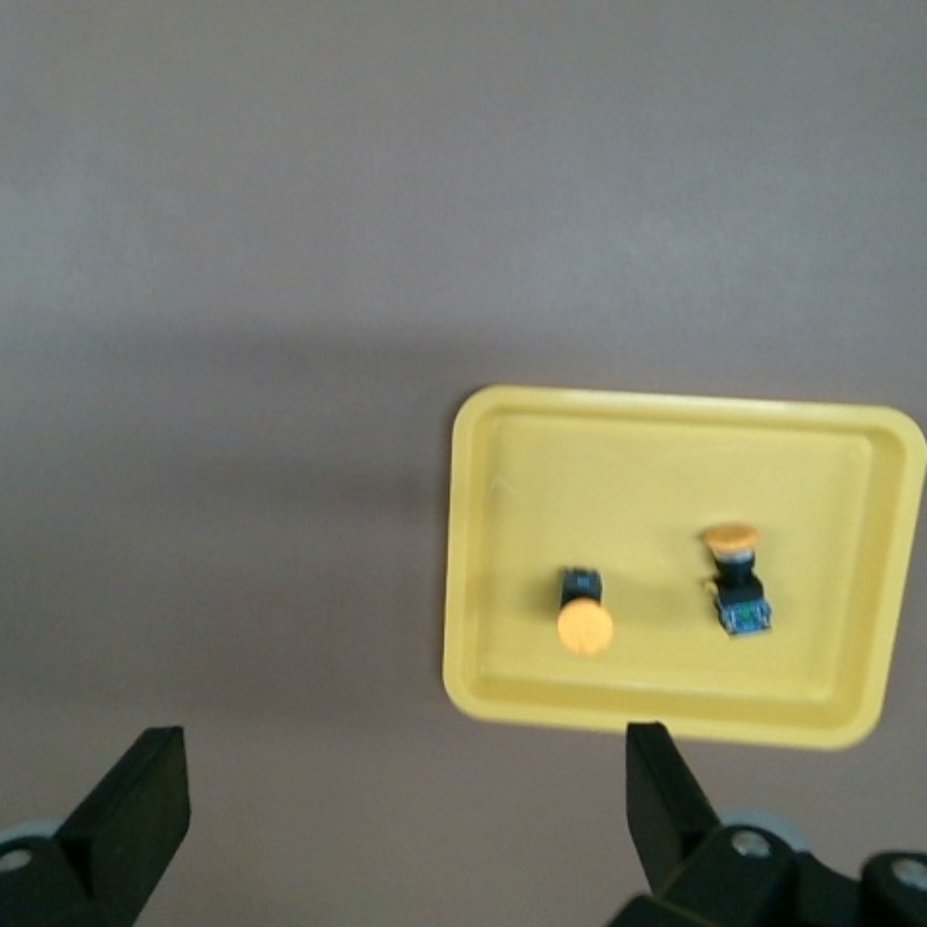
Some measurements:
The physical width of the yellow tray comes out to 33.4 centimeters.
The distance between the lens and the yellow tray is 57.1 centimeters.
